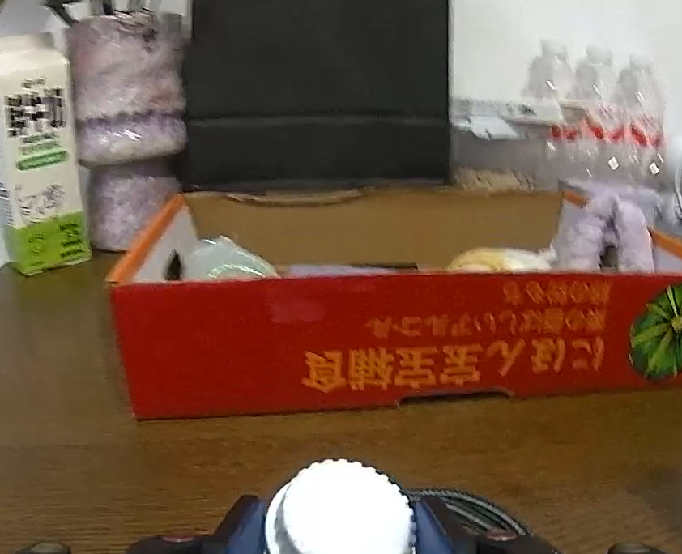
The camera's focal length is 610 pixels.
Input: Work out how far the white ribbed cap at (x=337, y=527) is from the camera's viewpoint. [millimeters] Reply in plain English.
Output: Relative to the camera, the white ribbed cap at (x=337, y=527) sits at a depth of 136 mm.
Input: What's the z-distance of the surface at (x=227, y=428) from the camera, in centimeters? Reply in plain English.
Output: In this image, the depth of the surface at (x=227, y=428) is roughly 27.6 cm.
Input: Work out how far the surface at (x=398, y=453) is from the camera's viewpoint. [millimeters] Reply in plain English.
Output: The surface at (x=398, y=453) is at a depth of 255 mm.
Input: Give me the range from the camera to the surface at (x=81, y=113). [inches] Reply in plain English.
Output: The distance between the lens and the surface at (x=81, y=113) is 21.2 in.
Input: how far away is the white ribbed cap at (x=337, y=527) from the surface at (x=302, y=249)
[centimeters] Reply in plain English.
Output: The vector from the surface at (x=302, y=249) to the white ribbed cap at (x=337, y=527) has a length of 37.0 cm.
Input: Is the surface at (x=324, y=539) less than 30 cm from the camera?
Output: yes
